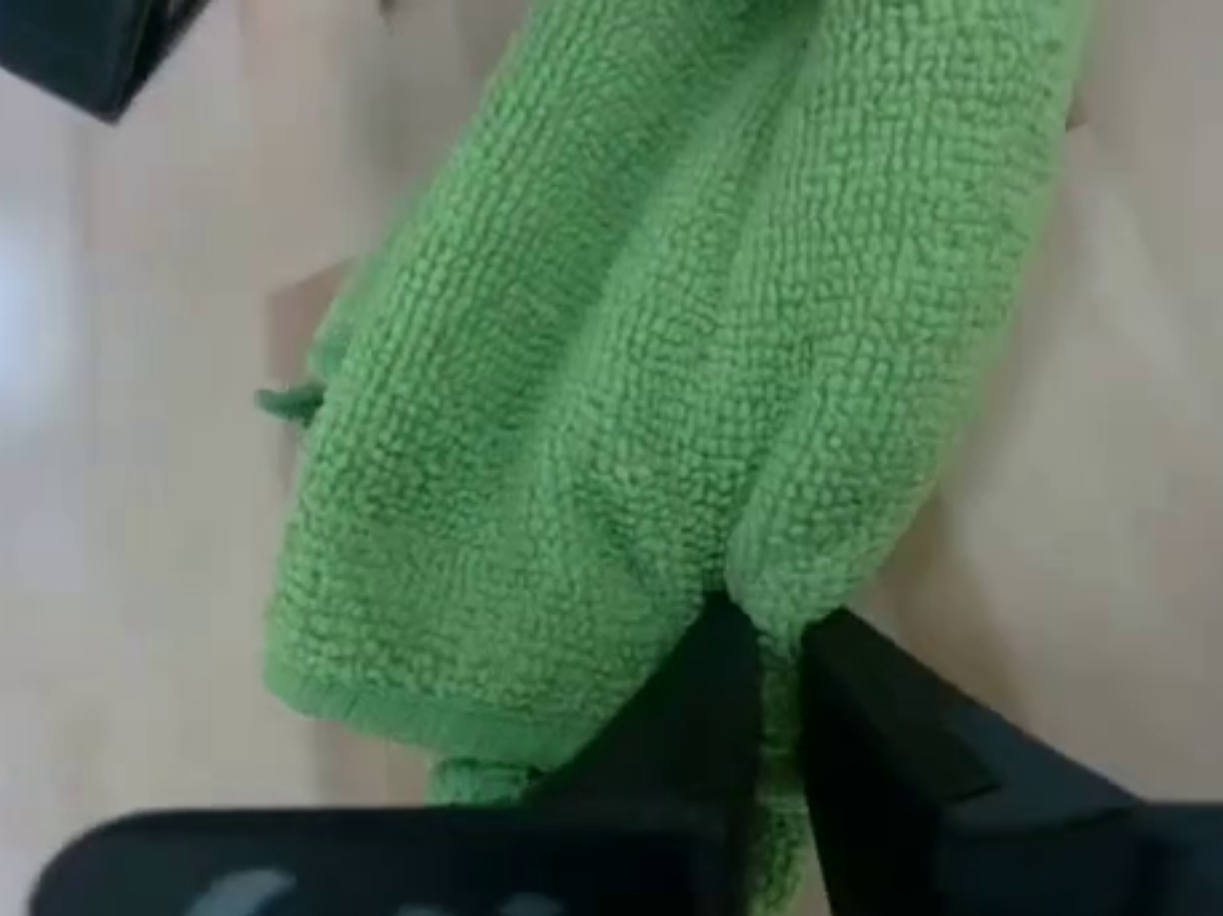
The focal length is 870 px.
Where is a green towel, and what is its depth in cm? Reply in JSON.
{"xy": [660, 337], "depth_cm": 10.1}
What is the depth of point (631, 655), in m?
0.102
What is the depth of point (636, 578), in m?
0.102
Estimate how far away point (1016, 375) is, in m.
0.105
